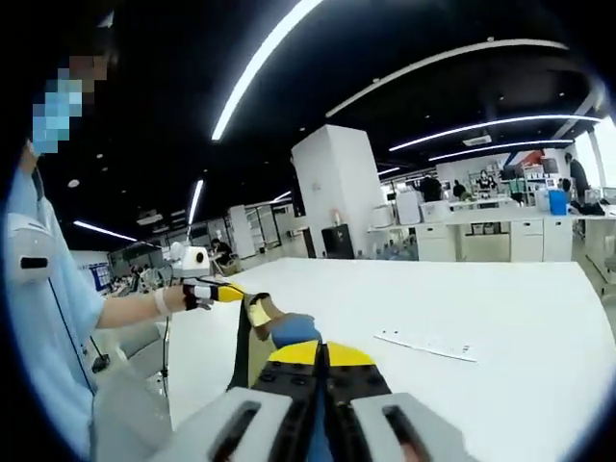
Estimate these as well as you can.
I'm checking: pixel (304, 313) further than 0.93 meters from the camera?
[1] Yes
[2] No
2
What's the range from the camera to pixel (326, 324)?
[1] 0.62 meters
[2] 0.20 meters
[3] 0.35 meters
1
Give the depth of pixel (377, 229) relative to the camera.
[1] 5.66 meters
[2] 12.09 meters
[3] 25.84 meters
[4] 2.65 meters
4
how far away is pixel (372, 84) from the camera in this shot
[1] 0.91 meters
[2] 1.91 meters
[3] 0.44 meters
2
